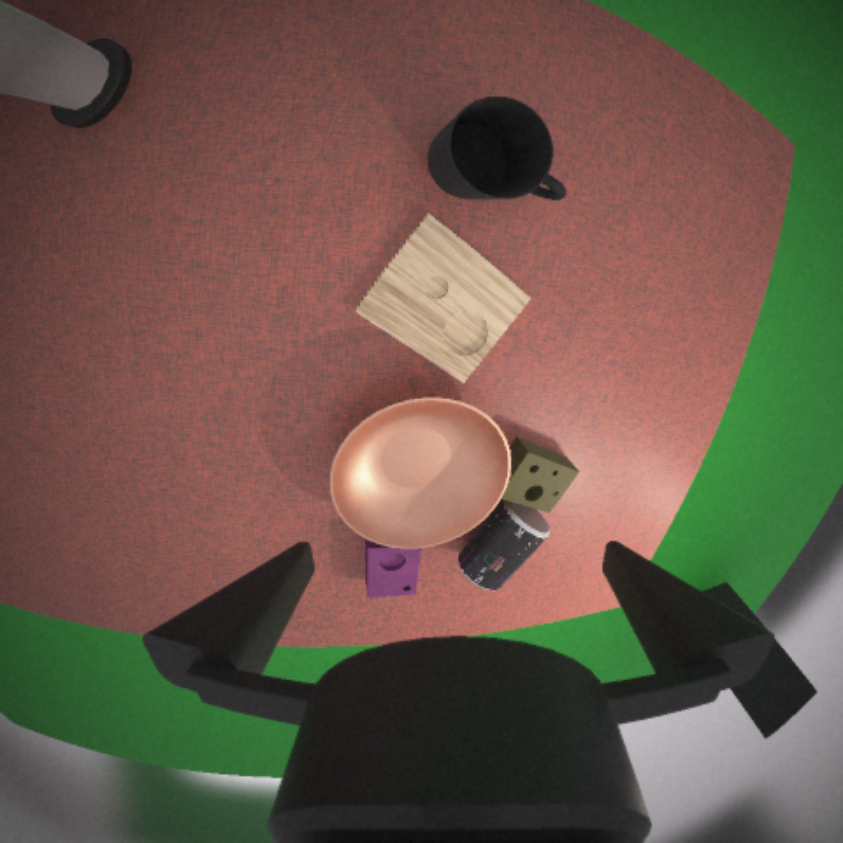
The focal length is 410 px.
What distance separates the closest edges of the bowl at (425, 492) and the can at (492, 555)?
approximately 25 millimeters
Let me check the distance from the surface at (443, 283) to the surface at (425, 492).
approximately 243 millimeters
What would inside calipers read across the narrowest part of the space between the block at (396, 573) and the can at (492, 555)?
approximately 52 millimeters
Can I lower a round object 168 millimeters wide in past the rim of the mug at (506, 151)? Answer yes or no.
no
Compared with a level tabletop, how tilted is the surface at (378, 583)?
approximately 0°
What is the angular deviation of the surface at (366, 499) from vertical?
approximately 50°
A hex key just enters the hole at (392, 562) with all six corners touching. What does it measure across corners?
approximately 33 millimeters
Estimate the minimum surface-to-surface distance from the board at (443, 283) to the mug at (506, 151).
approximately 26 millimeters
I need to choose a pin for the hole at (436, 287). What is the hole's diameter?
approximately 22 millimeters
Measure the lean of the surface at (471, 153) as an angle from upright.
approximately 90°
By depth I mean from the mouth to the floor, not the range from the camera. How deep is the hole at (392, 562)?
approximately 8 millimeters
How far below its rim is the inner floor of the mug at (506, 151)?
approximately 87 millimeters
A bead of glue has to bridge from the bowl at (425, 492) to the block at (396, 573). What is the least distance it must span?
approximately 15 millimeters
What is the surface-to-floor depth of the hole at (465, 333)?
approximately 6 millimeters
